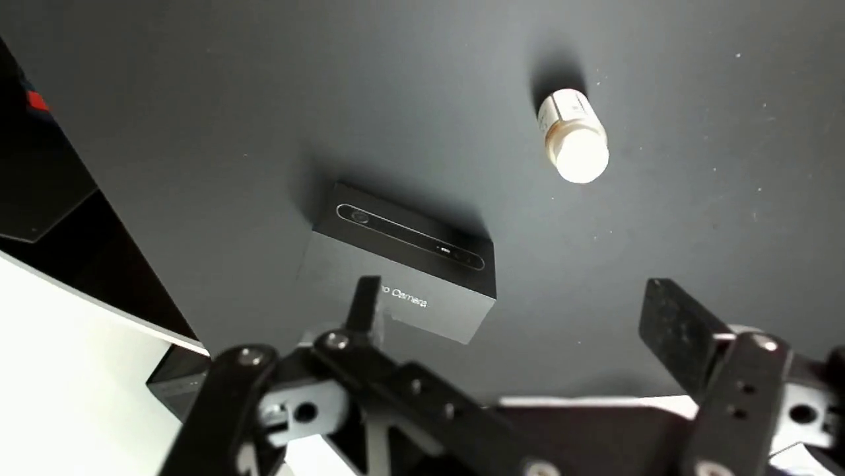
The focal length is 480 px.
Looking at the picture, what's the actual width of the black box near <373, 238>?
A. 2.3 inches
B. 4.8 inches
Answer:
B
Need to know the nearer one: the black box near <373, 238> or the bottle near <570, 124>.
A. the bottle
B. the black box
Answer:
A
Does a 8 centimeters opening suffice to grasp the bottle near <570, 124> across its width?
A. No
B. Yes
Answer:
B
